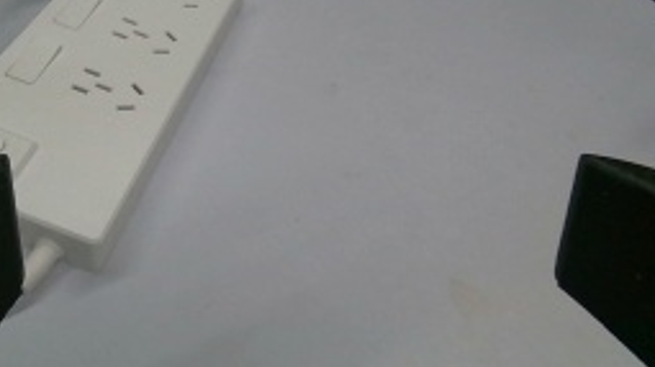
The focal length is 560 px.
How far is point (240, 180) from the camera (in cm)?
28.1
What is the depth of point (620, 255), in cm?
8.3
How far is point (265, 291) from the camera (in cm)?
24.8
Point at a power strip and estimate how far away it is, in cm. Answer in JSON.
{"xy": [73, 109], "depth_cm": 25.4}
